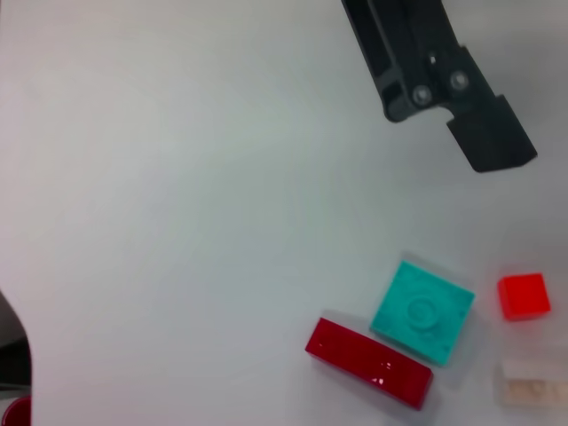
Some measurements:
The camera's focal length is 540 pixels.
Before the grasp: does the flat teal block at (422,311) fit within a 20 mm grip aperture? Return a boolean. false
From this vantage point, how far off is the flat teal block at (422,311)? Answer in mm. about 215 mm
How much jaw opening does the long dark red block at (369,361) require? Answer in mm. about 15 mm
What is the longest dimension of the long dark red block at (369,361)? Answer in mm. about 48 mm
